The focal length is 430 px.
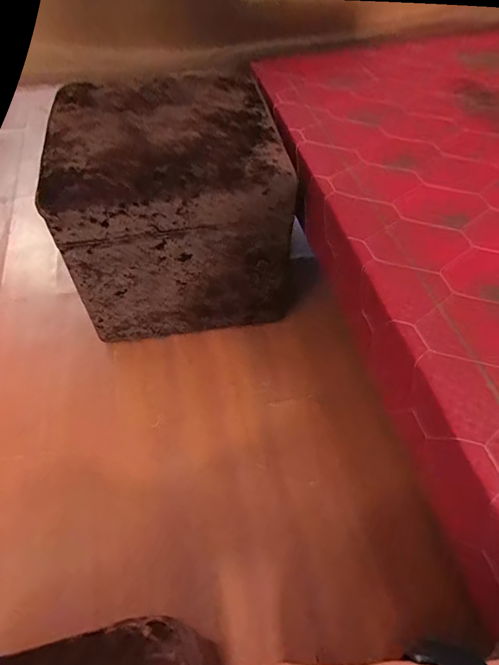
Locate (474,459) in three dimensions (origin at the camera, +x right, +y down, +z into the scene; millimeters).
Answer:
(215, 122, 414)

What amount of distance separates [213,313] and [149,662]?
65.4 centimetres

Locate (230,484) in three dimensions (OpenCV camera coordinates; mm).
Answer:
(-36, 280, 800)

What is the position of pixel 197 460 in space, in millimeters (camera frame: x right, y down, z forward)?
(-97, 240, 813)

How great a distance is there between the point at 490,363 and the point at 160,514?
602mm

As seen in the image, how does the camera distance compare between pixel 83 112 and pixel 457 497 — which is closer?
pixel 457 497

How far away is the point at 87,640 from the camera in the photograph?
13.12 inches

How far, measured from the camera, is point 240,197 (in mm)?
712

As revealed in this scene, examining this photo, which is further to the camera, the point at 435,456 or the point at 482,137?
the point at 482,137

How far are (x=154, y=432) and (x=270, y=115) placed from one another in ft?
2.099

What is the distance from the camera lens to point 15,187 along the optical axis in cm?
122.5

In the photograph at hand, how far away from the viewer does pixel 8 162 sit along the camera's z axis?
1.197m

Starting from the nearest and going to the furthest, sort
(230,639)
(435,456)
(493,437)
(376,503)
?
(493,437), (435,456), (230,639), (376,503)

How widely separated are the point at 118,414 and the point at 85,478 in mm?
131

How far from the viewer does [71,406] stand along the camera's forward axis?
0.884 meters

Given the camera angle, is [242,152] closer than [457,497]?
No

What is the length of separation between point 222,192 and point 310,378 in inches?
18.43

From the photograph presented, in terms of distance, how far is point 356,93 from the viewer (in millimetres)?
790

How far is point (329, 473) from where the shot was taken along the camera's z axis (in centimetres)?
80.6

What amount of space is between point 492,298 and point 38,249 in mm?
1014

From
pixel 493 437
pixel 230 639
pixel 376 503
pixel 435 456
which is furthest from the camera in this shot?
pixel 376 503

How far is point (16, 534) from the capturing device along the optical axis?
761mm

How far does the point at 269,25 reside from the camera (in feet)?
2.843
